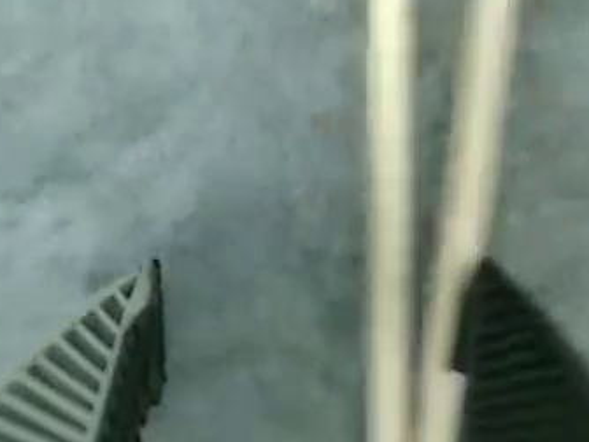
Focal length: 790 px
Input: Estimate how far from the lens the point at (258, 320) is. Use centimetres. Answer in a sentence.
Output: It's roughly 12.8 centimetres from the lens.
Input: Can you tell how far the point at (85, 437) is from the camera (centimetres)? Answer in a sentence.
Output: I'd say 9.0 centimetres.
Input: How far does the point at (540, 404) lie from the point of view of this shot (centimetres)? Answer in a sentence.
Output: The camera is 9.7 centimetres from the point at (540, 404).
